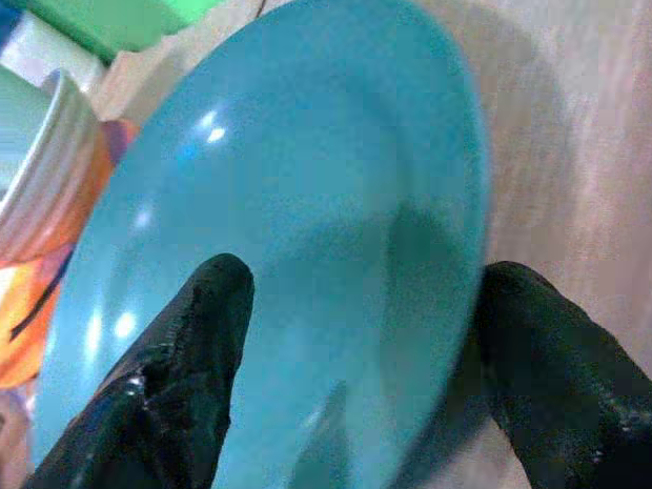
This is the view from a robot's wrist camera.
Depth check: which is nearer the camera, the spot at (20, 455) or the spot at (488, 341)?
the spot at (488, 341)
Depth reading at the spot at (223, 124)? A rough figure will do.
about 0.21 metres
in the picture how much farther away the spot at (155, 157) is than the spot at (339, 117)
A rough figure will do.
about 0.08 metres
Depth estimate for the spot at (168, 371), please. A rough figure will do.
about 0.06 metres
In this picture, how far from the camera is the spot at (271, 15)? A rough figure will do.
about 0.17 metres
